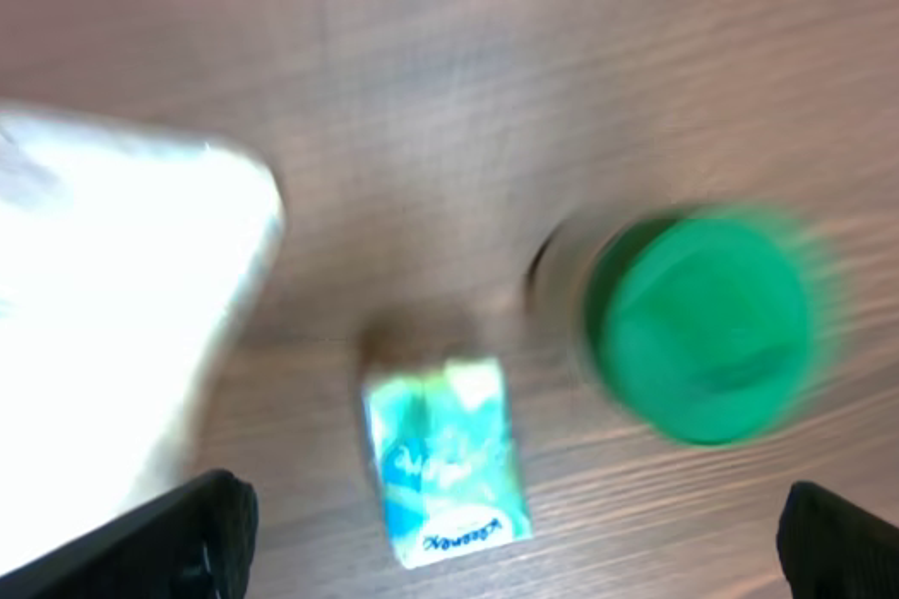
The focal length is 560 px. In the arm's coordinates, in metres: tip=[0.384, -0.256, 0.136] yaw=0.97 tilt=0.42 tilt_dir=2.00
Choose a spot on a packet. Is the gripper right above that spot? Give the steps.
Packet: at (434, 409)
Spot straight below the gripper: (443, 373)
Offset right in the picture ~ -0.004 m
Offset up in the picture ~ -0.012 m
Picture right, in the arm's axes = (cos(yaw), sin(yaw)) = (cos(0.97), sin(0.97)) = (0.565, 0.825)
Picture up, in the arm's axes = (-sin(yaw), cos(yaw)) = (-0.825, 0.565)
Move = offset right * picture right + offset up * picture up = -0.004 * (0.565, 0.825) + (-0.012) * (-0.825, 0.565) = (0.008, -0.010) m
Target = tip + move = (0.384, -0.256) + (0.008, -0.010) = (0.392, -0.266) m
Length of the move = sqrt(0.008**2 + (-0.010)**2) = 0.013 m
Lined up (within 0.02 m)? 0.013 < 0.02, so yes
